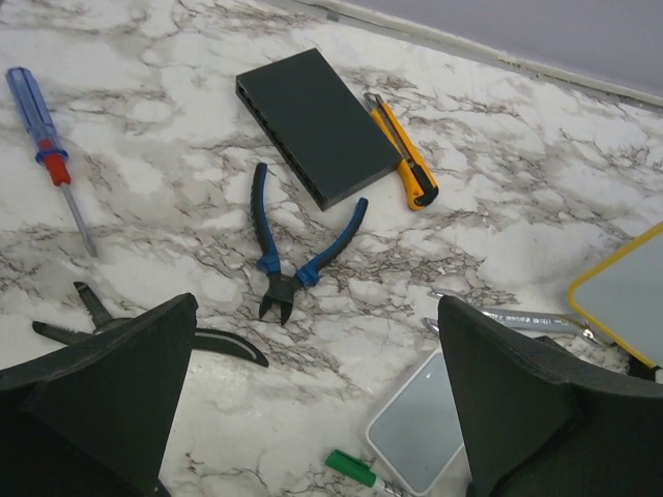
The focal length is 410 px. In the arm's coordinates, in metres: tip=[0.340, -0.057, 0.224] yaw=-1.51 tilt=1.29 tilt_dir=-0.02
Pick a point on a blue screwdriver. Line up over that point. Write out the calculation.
Blue screwdriver: at (52, 155)
Where the gripper would land: (261, 372)
Gap right in the picture: about -0.186 m
Gap up in the picture: about 0.166 m
Picture right, in the arm's axes = (cos(yaw), sin(yaw)) = (cos(-1.51), sin(-1.51)) = (0.061, -0.998)
Picture up, in the arm's axes = (-sin(yaw), cos(yaw)) = (0.998, 0.061)
Move = gap right * picture right + gap up * picture up = -0.186 * (0.061, -0.998) + 0.166 * (0.998, 0.061) = (0.154, 0.196) m
Target = tip + move = (0.340, -0.057) + (0.154, 0.196) = (0.494, 0.139) m
Distance to move = sqrt(0.154^2 + 0.196^2) = 0.249 m
Lined up to begin with (within 0.02 m)? 0.249 >= 0.02, so no
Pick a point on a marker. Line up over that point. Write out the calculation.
Marker: at (339, 461)
Where the gripper would land: (261, 372)
Gap right in the picture: about 0.065 m
Gap up in the picture: about -0.066 m
Picture right, in the arm's axes = (cos(yaw), sin(yaw)) = (cos(-1.51), sin(-1.51)) = (0.061, -0.998)
Picture up, in the arm's axes = (-sin(yaw), cos(yaw)) = (0.998, 0.061)
Move = gap right * picture right + gap up * picture up = 0.065 * (0.061, -0.998) + (-0.066) * (0.998, 0.061) = (-0.062, -0.069) m
Target = tip + move = (0.340, -0.057) + (-0.062, -0.069) = (0.278, -0.126) m
Distance to move = sqrt((-0.062)^2 + (-0.069)^2) = 0.093 m
Lined up to begin with (within 0.02 m)? 0.093 >= 0.02, so no
